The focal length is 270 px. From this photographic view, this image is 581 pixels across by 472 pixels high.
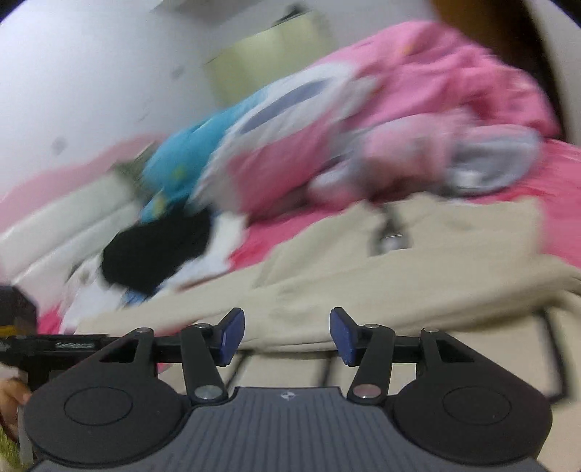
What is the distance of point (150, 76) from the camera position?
4.660 feet

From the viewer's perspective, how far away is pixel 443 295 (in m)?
0.230

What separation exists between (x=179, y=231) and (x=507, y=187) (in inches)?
29.26

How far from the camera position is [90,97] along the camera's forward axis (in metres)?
1.035

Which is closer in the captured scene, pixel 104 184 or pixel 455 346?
pixel 455 346

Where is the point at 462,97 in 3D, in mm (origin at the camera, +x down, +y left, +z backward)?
(-431, -495, -559)

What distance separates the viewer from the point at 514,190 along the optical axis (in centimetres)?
36.7

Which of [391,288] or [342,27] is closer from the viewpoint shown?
[391,288]

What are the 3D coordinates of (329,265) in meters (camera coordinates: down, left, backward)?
(0.024, -0.061, -0.392)

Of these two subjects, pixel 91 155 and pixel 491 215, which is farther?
pixel 91 155

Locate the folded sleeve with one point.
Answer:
[363,291]

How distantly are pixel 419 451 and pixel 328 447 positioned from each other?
0.060 feet

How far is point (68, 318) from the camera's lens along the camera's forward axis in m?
0.520

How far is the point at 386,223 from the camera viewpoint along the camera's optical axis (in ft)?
1.330

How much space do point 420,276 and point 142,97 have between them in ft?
6.056

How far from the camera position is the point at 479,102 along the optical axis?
1.836ft

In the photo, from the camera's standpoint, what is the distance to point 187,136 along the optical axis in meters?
0.741

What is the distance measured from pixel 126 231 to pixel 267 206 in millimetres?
391
